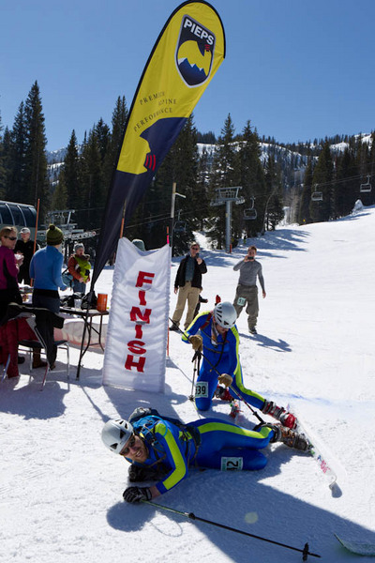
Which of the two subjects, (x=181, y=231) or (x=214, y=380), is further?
(x=181, y=231)

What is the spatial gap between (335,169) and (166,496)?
8161 centimetres

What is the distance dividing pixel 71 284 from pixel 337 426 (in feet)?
19.7

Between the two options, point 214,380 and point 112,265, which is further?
point 112,265

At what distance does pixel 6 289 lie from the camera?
493cm

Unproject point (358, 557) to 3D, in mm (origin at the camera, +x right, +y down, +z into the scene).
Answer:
(1004, 1620, 2545)

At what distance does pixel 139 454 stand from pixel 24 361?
332cm

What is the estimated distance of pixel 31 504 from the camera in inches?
111

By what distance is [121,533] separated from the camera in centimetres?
263

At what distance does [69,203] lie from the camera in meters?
48.4

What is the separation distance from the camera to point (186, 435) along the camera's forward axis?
3.28 m

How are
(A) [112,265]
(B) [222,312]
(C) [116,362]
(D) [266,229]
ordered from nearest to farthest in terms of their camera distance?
(B) [222,312]
(C) [116,362]
(A) [112,265]
(D) [266,229]

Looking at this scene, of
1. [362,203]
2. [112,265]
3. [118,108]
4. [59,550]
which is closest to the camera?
[59,550]

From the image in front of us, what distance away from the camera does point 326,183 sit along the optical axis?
234 feet

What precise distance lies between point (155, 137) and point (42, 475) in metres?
3.96

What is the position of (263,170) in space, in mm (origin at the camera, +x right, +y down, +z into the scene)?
(9386, -13646, 53281)

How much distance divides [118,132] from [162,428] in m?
48.8

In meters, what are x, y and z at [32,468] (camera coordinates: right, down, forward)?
(-1.16, 1.40, 3.25)

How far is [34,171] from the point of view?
44000mm

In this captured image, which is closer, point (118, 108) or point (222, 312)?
point (222, 312)

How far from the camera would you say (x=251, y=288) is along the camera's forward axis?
9.03 meters

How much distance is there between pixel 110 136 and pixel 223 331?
5048 centimetres

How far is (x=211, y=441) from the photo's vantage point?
346 cm
